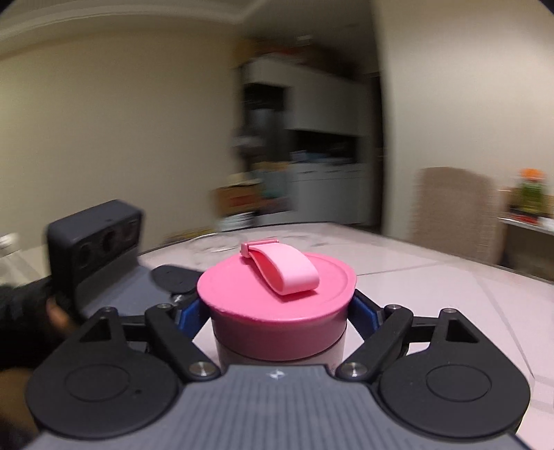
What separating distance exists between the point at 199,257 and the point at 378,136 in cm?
296.5

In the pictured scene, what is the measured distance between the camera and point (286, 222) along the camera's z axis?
98.75 inches

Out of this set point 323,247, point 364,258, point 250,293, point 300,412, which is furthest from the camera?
point 323,247

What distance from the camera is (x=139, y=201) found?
2.007 metres

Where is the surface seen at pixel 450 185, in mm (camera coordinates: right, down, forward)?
(799, -233, 993)

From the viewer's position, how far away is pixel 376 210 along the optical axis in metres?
3.069

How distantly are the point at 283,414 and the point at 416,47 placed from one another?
1.677 metres

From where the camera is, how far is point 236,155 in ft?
8.078

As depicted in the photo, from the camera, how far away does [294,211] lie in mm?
2521

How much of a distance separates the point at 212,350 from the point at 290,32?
9.271 feet

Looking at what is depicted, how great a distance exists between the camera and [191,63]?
1952 millimetres

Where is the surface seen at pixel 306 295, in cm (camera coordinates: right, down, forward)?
(1.3, 2.9, 12.3)

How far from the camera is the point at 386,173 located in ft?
9.436

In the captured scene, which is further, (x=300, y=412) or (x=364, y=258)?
(x=364, y=258)

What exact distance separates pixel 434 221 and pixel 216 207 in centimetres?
182.6

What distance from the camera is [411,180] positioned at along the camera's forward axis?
1.294m

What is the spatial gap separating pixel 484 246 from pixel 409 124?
78.0 centimetres

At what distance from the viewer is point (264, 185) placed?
2702mm

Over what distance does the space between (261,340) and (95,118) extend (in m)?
2.370

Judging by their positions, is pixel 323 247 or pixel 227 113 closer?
pixel 323 247

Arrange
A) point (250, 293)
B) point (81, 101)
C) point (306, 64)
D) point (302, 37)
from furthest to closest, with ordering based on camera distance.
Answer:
point (306, 64), point (302, 37), point (81, 101), point (250, 293)

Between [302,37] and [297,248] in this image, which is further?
[302,37]

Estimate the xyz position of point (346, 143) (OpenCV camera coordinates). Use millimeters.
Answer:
(831, -1129, 2983)
